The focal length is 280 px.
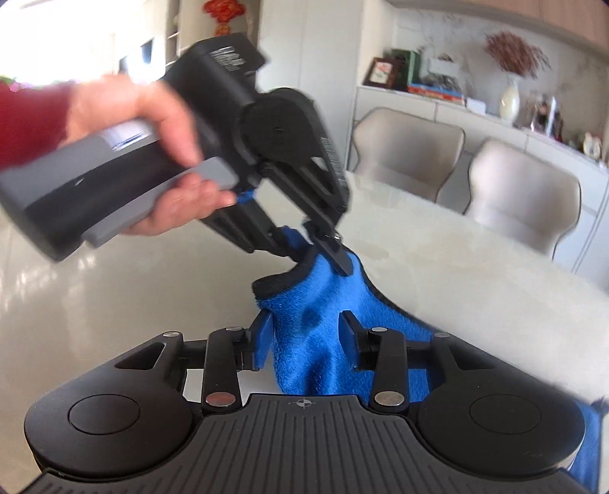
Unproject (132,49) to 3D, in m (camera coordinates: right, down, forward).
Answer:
(-2.467, -2.870, 2.697)

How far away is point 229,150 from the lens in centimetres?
14.9

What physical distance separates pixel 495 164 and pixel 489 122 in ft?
0.806

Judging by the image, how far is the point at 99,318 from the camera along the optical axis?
0.691 ft

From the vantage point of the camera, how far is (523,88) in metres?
0.855

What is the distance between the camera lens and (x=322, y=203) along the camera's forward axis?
0.180 meters

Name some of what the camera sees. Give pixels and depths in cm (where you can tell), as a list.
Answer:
- pale marble table (476, 266): 33.2 cm
- blue towel (323, 303)

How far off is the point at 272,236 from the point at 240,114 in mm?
94

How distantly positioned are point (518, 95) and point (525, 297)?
1164 millimetres

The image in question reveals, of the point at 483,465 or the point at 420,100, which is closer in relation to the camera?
the point at 483,465

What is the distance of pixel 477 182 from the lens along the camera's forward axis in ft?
2.749

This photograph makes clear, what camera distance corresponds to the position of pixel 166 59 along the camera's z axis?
225.6cm

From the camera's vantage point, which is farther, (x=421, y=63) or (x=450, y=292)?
(x=421, y=63)

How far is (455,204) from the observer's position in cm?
95.4

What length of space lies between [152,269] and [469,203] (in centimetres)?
100.2

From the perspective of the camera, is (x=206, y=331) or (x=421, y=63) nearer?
(x=206, y=331)

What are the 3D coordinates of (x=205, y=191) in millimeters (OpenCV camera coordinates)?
(-51, -31, 137)

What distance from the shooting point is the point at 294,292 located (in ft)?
0.538
